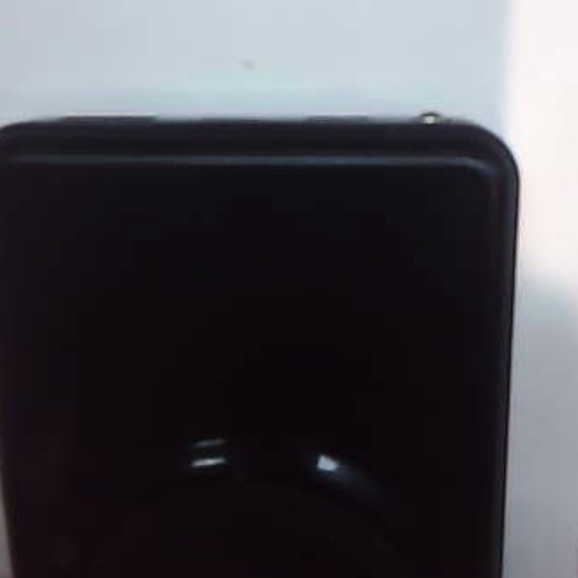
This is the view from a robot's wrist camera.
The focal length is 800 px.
Operator: Where does the power bank at (242, 348) sit relative to the end effector, in its frame, along all three axes (centimeters)? Use signs: + is left and down and forward.
Robot: [+0.4, -1.3, +1.8]
